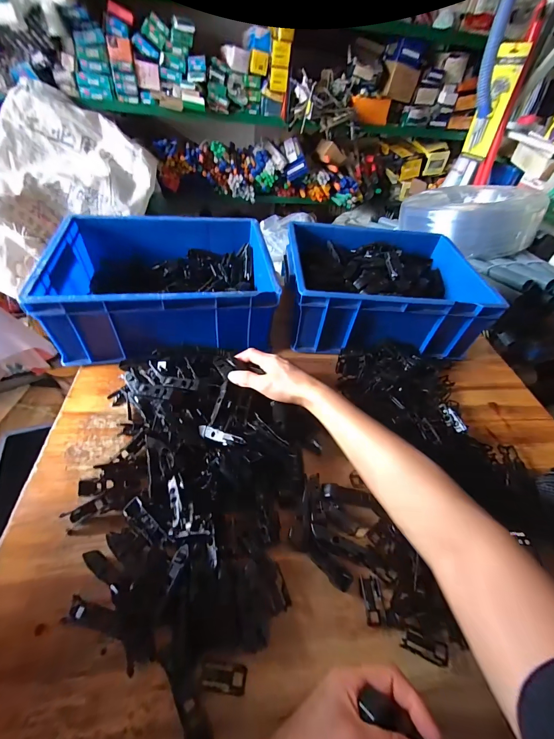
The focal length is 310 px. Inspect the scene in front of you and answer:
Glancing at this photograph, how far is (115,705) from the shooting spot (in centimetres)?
24.8

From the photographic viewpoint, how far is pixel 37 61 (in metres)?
1.213

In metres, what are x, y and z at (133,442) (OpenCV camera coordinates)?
(-0.181, 0.093, 0.391)

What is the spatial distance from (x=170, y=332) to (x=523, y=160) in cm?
115.6

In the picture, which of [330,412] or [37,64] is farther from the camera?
[37,64]

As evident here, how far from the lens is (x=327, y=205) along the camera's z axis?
187.0 cm

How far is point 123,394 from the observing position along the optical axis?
43.6 cm

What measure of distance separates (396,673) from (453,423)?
30.5 centimetres

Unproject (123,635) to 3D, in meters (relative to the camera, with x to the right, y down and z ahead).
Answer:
(-0.133, 0.229, 0.266)

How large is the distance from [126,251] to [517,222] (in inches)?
36.29

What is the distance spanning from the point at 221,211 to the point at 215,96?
499 mm

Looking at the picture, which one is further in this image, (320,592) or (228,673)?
(320,592)

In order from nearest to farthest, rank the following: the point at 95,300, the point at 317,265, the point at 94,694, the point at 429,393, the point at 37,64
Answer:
the point at 94,694 → the point at 95,300 → the point at 429,393 → the point at 317,265 → the point at 37,64

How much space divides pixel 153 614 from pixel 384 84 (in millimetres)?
2090

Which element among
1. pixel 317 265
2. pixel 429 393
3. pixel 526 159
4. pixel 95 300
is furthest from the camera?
pixel 526 159

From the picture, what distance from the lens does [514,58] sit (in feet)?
2.695

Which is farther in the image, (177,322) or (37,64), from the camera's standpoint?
(37,64)

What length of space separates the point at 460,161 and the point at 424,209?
1.147 metres

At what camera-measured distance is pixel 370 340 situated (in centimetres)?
53.2

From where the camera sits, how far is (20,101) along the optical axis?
3.911 feet

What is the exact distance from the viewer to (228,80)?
137.4cm

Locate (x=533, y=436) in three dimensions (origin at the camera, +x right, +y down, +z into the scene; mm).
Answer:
(393, 102, 473)

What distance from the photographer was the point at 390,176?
180.0 centimetres
